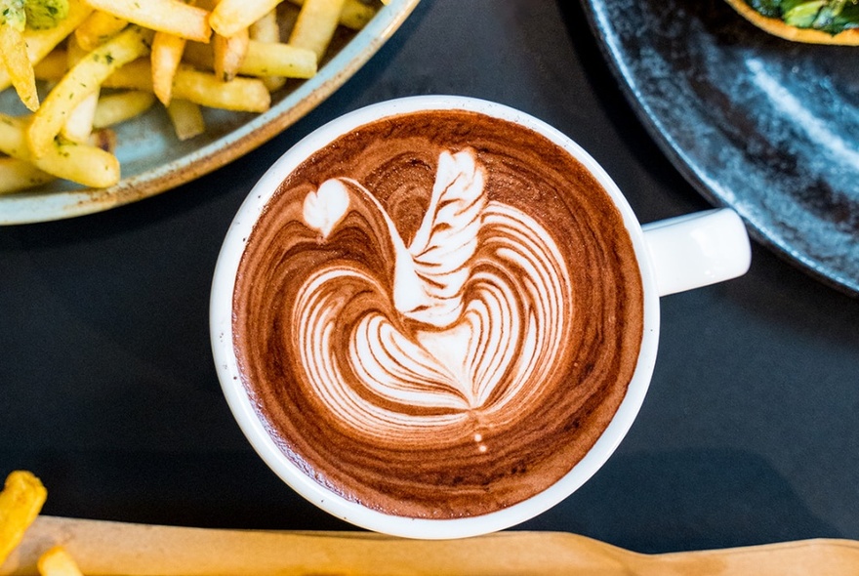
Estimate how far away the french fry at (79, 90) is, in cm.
43.5
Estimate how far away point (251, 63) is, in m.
0.440
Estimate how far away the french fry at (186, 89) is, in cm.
44.3
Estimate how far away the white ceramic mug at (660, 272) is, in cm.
41.8
